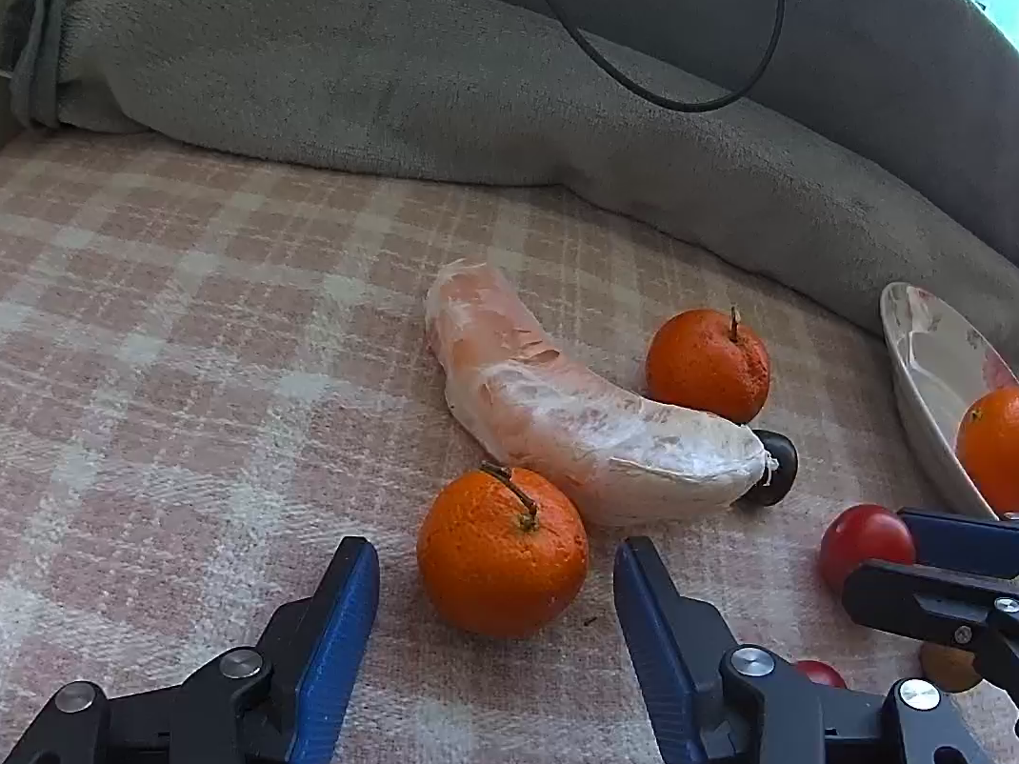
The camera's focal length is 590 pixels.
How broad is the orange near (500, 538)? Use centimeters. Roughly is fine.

4

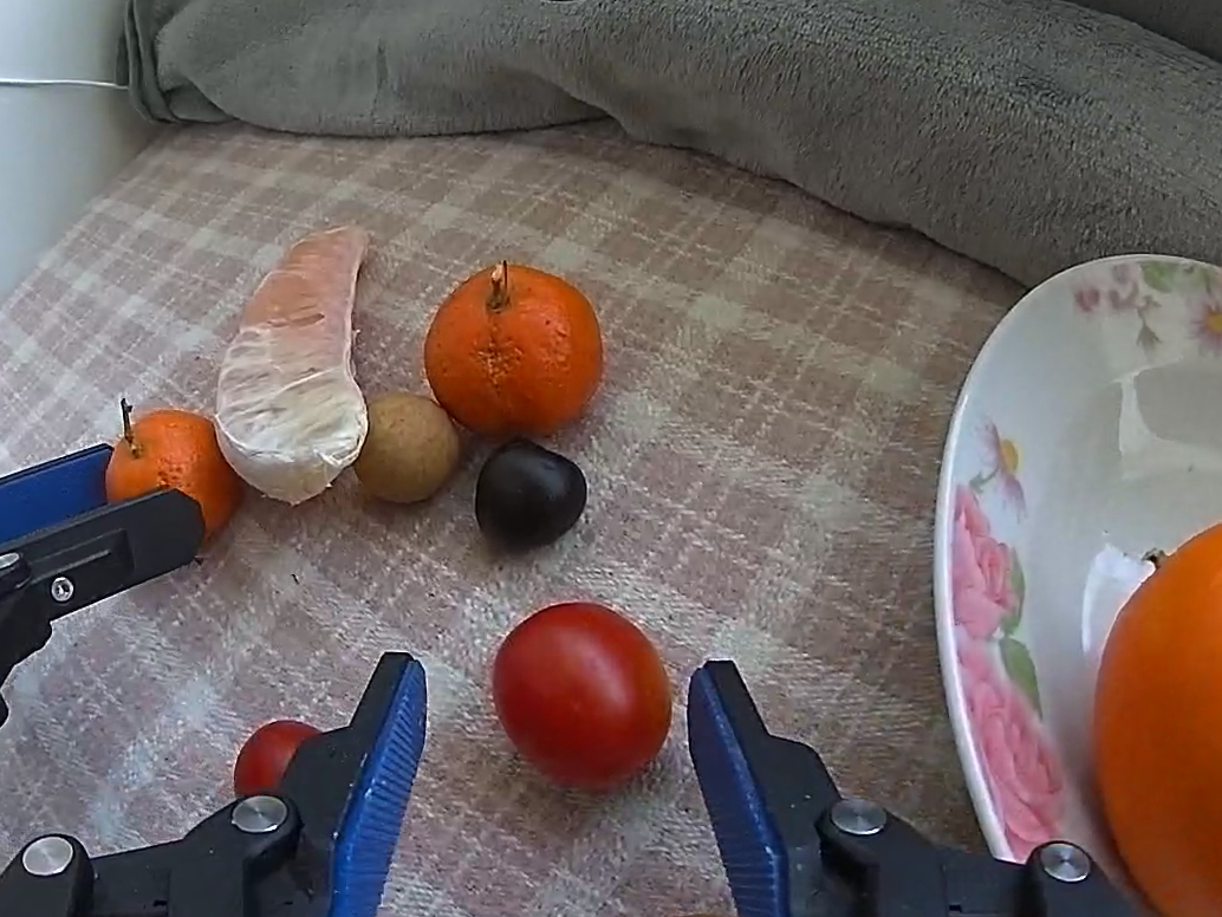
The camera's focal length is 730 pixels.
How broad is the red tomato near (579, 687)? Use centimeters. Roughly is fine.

3

